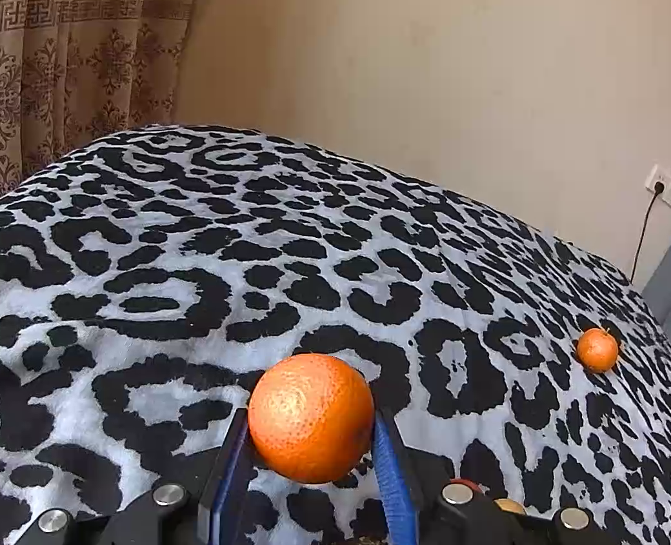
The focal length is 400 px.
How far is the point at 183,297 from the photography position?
210mm

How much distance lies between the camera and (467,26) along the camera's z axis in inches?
34.39

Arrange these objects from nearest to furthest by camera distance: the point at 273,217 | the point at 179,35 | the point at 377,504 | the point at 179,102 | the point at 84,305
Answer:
1. the point at 377,504
2. the point at 84,305
3. the point at 273,217
4. the point at 179,35
5. the point at 179,102

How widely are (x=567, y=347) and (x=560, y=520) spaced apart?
281 millimetres

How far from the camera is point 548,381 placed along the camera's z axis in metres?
0.255

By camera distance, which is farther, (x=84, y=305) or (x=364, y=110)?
(x=364, y=110)

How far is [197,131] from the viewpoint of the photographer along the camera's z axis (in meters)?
0.399

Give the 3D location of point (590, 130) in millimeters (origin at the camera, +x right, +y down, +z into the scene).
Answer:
(756, -441, 950)

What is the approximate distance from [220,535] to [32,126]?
66.1 centimetres

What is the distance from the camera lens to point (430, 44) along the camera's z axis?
91.5cm

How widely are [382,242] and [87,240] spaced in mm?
225

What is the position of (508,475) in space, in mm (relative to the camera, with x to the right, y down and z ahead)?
(99, 110, 187)

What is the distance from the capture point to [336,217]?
0.338 meters

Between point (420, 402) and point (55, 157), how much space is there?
0.697 m

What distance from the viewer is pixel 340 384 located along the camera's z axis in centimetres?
10.5

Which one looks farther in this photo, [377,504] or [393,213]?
[393,213]

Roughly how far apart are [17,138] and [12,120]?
0.100 feet

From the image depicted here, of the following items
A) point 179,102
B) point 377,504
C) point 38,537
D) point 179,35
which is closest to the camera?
point 38,537

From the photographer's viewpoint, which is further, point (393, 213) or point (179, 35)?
point (179, 35)

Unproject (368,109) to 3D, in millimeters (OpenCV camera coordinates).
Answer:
(94, -450, 1027)

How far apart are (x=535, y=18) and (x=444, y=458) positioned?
1.139m

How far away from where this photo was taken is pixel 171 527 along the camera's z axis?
0.061 metres

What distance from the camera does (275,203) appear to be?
33.3 cm
